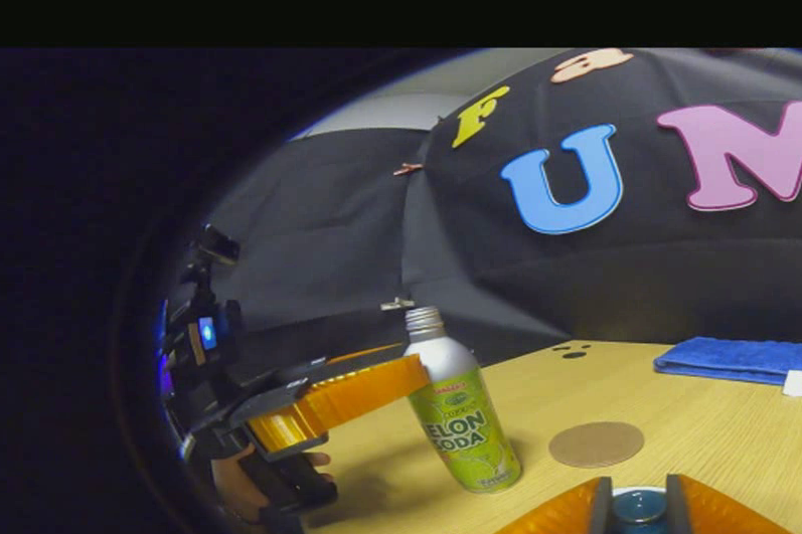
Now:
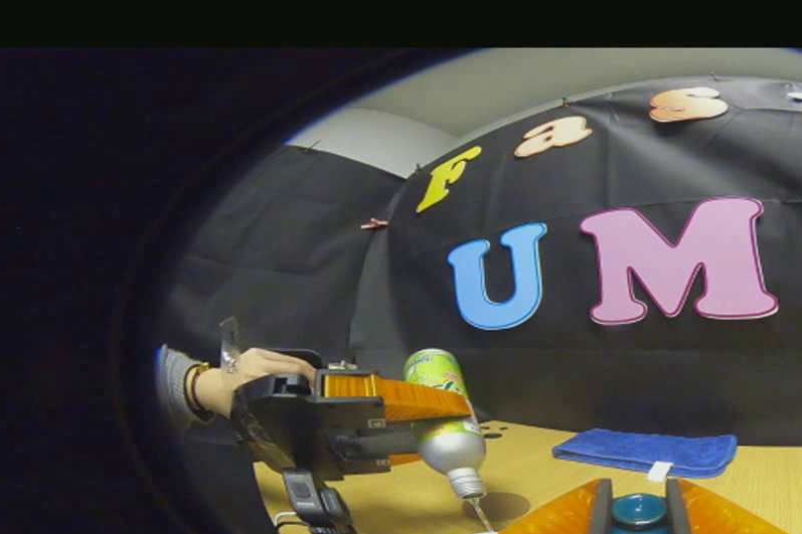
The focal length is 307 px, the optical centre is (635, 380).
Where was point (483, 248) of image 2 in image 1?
[542, 157]
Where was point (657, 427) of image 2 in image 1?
[772, 334]
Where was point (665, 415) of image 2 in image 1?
[786, 318]
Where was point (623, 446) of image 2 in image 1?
[740, 354]
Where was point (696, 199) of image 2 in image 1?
[782, 100]
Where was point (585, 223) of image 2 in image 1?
[661, 118]
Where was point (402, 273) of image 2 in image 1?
[446, 202]
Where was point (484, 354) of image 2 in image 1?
[560, 263]
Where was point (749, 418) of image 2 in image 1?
out of view
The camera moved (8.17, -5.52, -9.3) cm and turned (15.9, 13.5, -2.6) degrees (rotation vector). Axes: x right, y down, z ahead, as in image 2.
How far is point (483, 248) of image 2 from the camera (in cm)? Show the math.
Same point in image 1: (542, 157)
Lens distortion: too large to triangulate
Depth by eye ≈ 61.2 cm
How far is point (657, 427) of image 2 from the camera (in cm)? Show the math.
Same point in image 1: (772, 334)
Lens distortion: too large to triangulate
Depth by eye ≈ 63.9 cm
